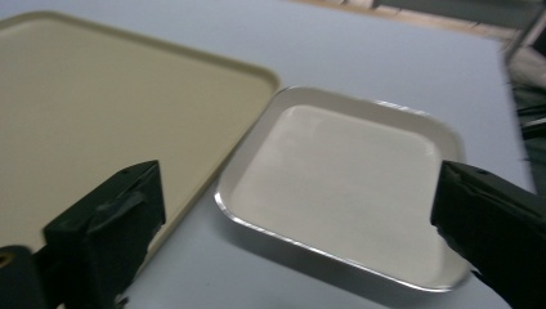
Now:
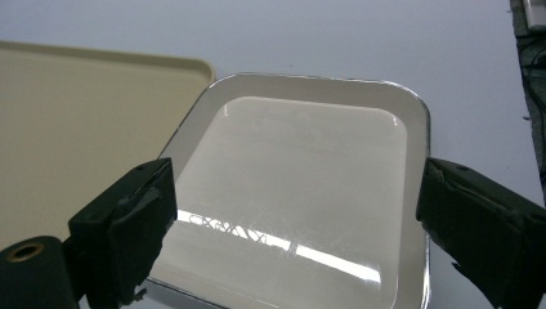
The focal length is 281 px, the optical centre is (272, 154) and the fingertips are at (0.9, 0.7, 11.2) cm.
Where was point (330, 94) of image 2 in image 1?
[379, 116]
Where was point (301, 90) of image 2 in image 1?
[355, 109]
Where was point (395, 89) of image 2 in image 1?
[434, 120]
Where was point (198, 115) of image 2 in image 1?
[269, 115]
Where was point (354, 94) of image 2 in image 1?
[399, 119]
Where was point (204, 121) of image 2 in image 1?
[272, 119]
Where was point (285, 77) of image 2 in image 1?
[343, 96]
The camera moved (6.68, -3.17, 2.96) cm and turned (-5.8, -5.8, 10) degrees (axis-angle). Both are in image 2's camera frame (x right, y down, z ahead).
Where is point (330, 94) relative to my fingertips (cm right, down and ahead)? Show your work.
Match in image 1: (379, 116)
Lens distortion: small
With the camera's turn undone = (379, 116) rotated by (5.8, 5.8, -10) degrees = (404, 62)
Disparity in x = 404 - 330 = 74 px
Pixels from centre = 404 - 272 = 132 px
Depth = (focal length * move right - pixels from centre * move ahead) / disparity = (281 * 6.68 - 132 * 2.96) / 74 = (1877.08 - 390.72) / 74 = 1486.36 / 74 = 20.1 cm
Right of the camera = (x - centre x) * depth / focal length = (330 - 272) * 20.1 / 281 = 4.1 cm
Down from the camera = (y - centre y) * depth / focal length = (94 - 154) * 20.1 / 281 = -4.3 cm
Offset = (right, down, depth) - fingertips = (4.1, -4.3, 20.1) - (0.9, 0.7, 11.2) = (3.2, -5.0, 8.9) cm
Would closing now pinch that exact spot? no
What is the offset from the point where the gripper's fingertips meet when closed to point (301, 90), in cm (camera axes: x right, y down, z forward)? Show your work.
Match in image 1: (355, 109)
Lens distortion: small
With the camera's turn undone = (355, 109) rotated by (5.8, 5.8, -10) degrees = (377, 60)
Disparity in x = 377 - 301 = 76 px
Pixels from centre = 377 - 272 = 105 px
Depth = (focal length * move right - pixels from centre * move ahead) / disparity = (281 * 6.68 - 105 * 2.96) / 76 = (1877.08 - 310.8) / 76 = 1566.28 / 76 = 20.6 cm
Right of the camera = (x - centre x) * depth / focal length = (301 - 272) * 20.6 / 281 = 2.1 cm
Down from the camera = (y - centre y) * depth / focal length = (90 - 154) * 20.6 / 281 = -4.7 cm
Offset = (right, down, depth) - fingertips = (2.1, -4.7, 20.6) - (0.9, 0.7, 11.2) = (1.2, -5.4, 9.4) cm
Would closing now pinch that exact spot? no
